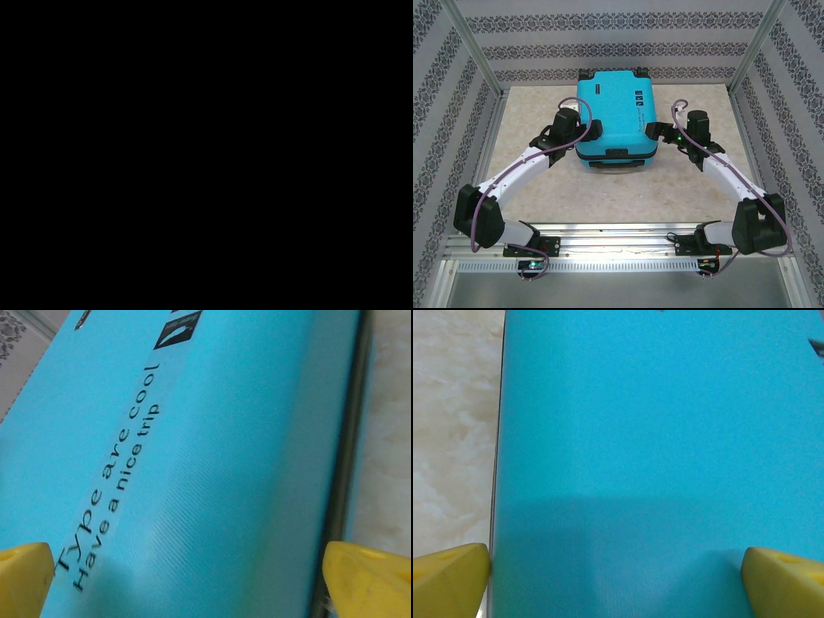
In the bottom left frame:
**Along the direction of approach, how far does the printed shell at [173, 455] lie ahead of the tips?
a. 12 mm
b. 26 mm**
b.

